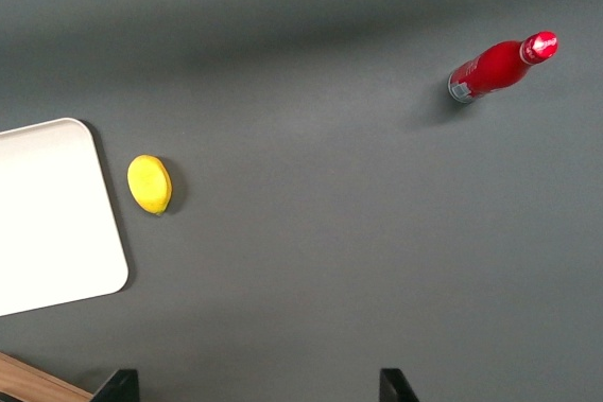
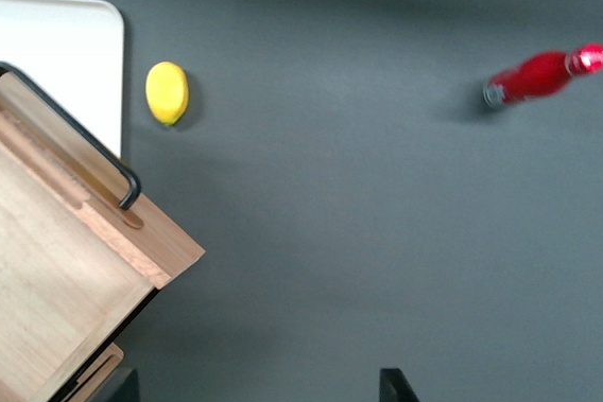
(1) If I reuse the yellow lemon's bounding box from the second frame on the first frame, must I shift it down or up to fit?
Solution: Down.
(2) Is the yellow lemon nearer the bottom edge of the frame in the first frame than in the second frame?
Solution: Yes.
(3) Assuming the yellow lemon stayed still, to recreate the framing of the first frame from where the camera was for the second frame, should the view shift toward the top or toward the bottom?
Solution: Toward the top.
